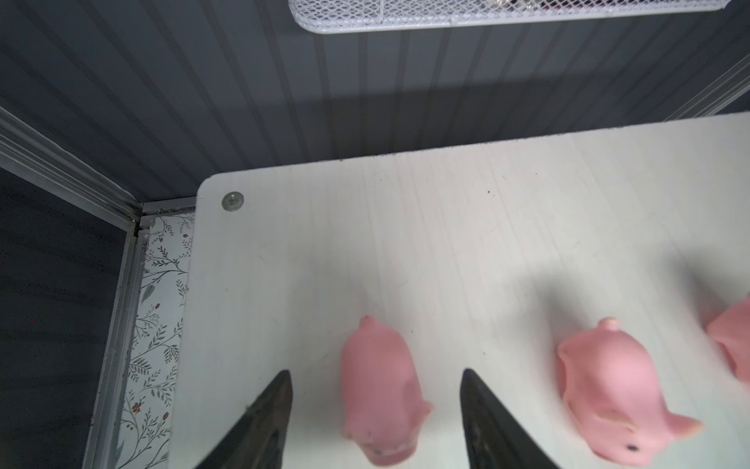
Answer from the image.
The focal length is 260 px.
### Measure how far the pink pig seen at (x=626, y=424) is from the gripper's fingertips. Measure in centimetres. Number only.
9.0

